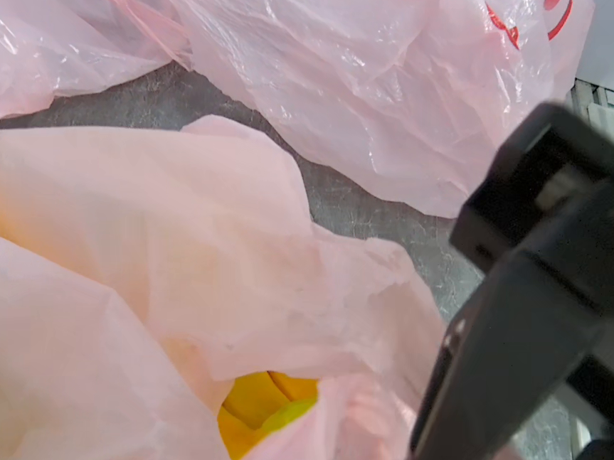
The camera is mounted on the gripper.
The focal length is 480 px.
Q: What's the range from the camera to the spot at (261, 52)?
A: 38.5 cm
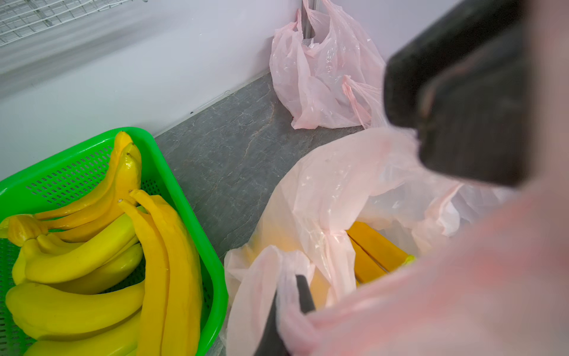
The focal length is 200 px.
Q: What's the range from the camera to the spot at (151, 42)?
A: 39.9 cm
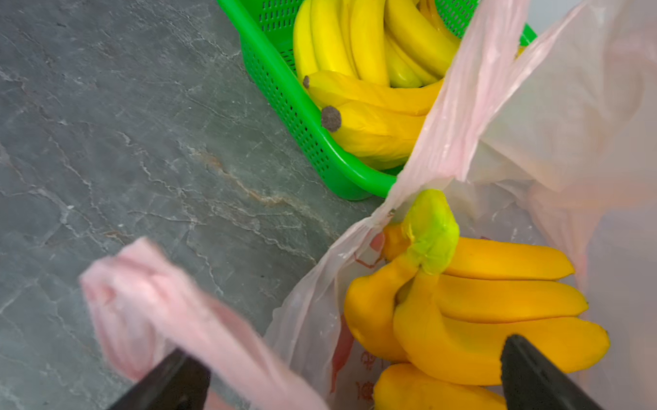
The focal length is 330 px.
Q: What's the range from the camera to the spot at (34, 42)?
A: 28.2 cm
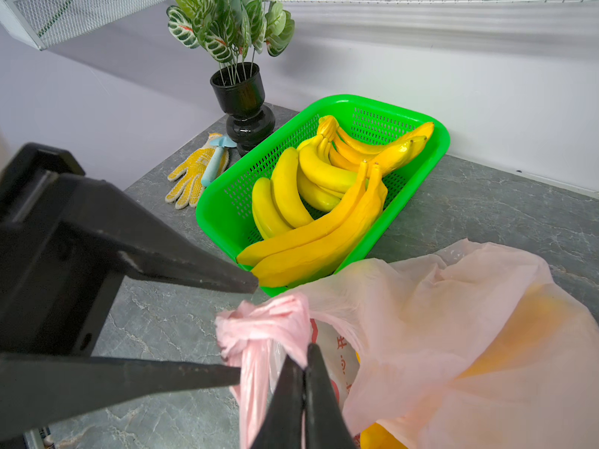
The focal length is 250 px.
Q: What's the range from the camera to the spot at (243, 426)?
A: 6.1 cm
